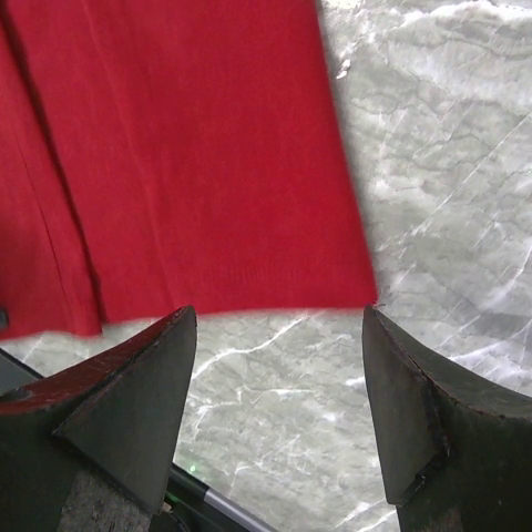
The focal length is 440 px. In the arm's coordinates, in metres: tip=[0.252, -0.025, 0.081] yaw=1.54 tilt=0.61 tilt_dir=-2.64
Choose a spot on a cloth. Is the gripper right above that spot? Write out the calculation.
Cloth: at (136, 157)
Where the gripper would land: (329, 256)
Error right in the image ≈ -0.106 m
Error up in the image ≈ 0.042 m
Image right, in the arm's axes = (cos(yaw), sin(yaw)) = (cos(1.54), sin(1.54)) = (0.031, 1.000)
Image up, in the arm's axes = (-sin(yaw), cos(yaw)) = (-1.000, 0.031)
Move = error right × image right + error up × image up = -0.106 × (0.031, 1.000) + 0.042 × (-1.000, 0.031) = (-0.045, -0.105) m
New position = tip + move = (0.252, -0.025) + (-0.045, -0.105) = (0.207, -0.130) m
Distance to move = √((-0.045)² + (-0.105)²) = 0.114 m
Lined up (within 0.02 m)? 0.114 ≥ 0.02, so no
